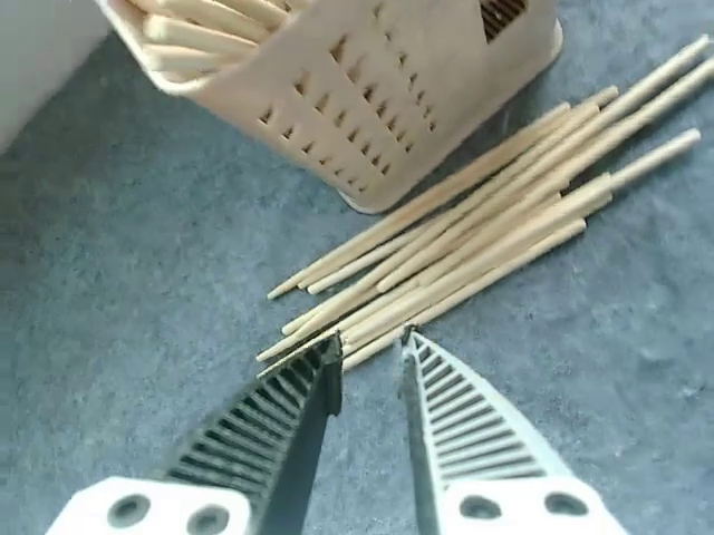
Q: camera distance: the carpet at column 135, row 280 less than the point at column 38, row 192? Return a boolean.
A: True
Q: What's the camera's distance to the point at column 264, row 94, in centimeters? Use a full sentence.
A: The z-distance from the camera to the point at column 264, row 94 is 15.4 centimeters.
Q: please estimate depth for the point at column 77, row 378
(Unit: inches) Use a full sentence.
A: The point at column 77, row 378 is at a depth of 13.9 inches.
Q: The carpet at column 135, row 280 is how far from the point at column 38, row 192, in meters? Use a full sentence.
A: Taking depth into account, the point at column 38, row 192 and the carpet at column 135, row 280 are 0.131 meters apart.
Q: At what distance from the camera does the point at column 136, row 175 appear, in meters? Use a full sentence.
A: The point at column 136, row 175 appears at a camera distance of 0.360 meters.
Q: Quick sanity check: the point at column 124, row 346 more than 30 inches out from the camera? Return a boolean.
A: False
